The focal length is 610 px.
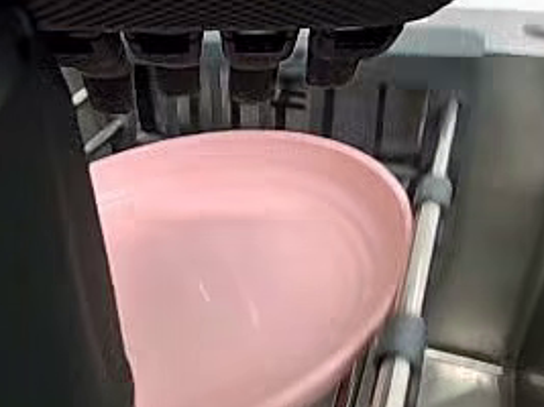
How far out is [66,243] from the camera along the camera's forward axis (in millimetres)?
64

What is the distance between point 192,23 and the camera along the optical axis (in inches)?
3.15

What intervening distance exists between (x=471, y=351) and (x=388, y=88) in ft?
0.619

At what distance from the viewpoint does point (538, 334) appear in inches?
14.11

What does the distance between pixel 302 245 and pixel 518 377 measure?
0.211m

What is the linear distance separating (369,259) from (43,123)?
18.7cm

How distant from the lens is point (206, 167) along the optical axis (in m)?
0.298

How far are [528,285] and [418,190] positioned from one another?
140 millimetres

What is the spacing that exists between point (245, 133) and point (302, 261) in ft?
0.253

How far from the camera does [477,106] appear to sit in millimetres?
318

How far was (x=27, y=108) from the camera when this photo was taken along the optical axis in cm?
5.8

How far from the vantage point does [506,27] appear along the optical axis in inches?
12.66

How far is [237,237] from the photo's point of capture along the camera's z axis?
10.79 inches

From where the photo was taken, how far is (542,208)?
0.329 meters

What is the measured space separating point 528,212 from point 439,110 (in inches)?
2.81

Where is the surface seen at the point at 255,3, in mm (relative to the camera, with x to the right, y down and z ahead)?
(-2, -24, 74)

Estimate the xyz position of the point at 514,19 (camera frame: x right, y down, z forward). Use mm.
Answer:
(123, -95, 329)

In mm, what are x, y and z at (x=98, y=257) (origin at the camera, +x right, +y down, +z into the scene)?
(-21, 7, 73)
